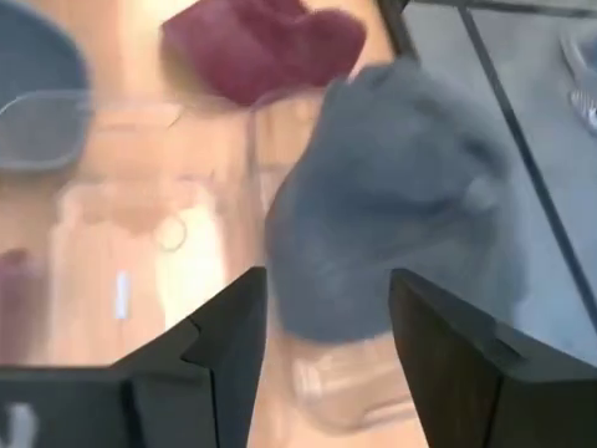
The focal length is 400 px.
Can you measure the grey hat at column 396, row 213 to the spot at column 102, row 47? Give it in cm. 35.4
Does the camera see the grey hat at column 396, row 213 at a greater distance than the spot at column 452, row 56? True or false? False
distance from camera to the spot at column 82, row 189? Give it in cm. 36.0
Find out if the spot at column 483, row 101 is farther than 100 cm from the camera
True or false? True
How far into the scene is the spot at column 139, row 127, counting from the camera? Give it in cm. 39.7
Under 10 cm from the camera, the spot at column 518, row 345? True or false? True
